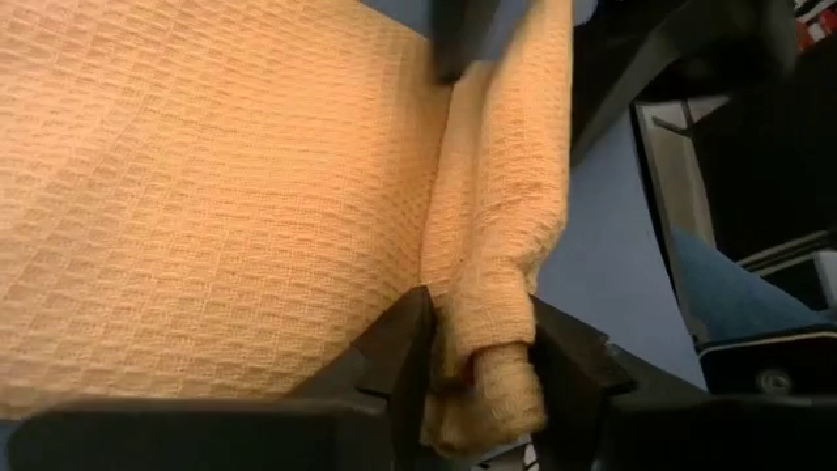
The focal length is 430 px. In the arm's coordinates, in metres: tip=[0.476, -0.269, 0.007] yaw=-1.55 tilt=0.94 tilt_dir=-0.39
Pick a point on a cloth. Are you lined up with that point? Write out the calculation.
Cloth: pixel (251, 178)
Going straight down, the gripper lands at: (461, 313)
Offset right in the image ≈ -0.055 m
Offset up in the image ≈ 0.029 m
Image right, in the arm's axes = (cos(yaw), sin(yaw)) = (cos(-1.55), sin(-1.55)) = (0.021, -1.000)
Image up, in the arm's axes = (-sin(yaw), cos(yaw)) = (1.000, 0.021)
Move = offset right × image right + offset up × image up = -0.055 × (0.021, -1.000) + 0.029 × (1.000, 0.021) = (0.028, 0.056) m
Target = tip + move = (0.476, -0.269) + (0.028, 0.056) = (0.504, -0.213) m
Length of the move = √(0.028² + 0.056²) = 0.063 m
Lined up (within 0.02 m)? 0.063 ≥ 0.02, so no
